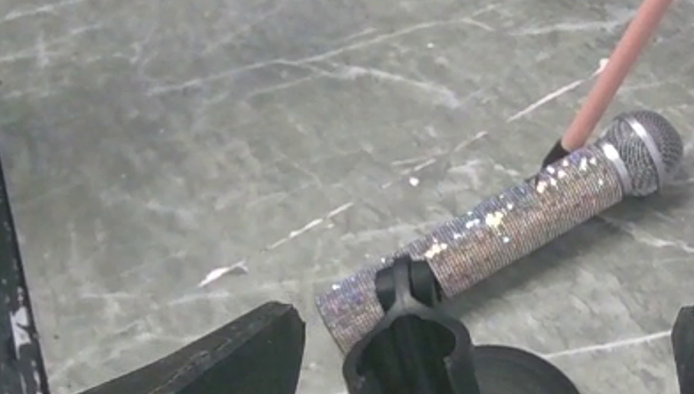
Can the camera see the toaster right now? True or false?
False.
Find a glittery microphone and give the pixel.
(509, 232)
